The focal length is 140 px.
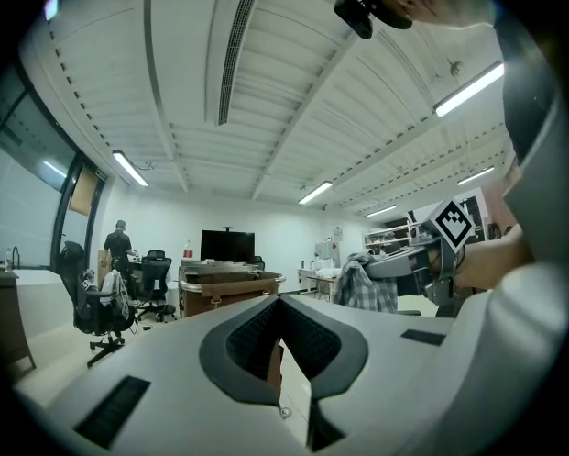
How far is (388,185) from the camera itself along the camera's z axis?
344.3 cm

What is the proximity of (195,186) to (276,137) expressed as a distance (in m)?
2.683

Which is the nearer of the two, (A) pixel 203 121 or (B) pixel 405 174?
(A) pixel 203 121

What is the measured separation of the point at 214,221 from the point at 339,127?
3.411 metres

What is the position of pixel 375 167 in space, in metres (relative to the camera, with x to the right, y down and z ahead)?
(2.088, -1.379, 2.703)

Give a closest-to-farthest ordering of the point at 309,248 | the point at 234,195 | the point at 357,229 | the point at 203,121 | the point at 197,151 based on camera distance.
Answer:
the point at 203,121
the point at 197,151
the point at 234,195
the point at 309,248
the point at 357,229

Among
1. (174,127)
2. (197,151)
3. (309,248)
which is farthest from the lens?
(309,248)

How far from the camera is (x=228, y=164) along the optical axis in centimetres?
254.8

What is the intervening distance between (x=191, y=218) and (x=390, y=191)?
6065mm

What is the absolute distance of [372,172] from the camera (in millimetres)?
2899

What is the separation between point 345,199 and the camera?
462.2 centimetres

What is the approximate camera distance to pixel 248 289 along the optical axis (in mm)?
448

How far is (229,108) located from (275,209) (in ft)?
10.124

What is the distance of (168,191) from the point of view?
2.944 m

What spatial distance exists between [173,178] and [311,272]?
13.592ft

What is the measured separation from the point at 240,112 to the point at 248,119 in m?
0.164

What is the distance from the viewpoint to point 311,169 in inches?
113.83

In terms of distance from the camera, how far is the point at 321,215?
15.923 feet

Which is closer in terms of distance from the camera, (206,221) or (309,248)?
(206,221)

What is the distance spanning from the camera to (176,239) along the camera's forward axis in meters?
2.877

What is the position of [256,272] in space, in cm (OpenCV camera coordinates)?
(-16.9, 26.9, 79.5)

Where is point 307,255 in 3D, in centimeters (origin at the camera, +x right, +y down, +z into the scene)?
(72.2, 86.9, 428.9)

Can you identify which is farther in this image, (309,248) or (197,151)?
(309,248)
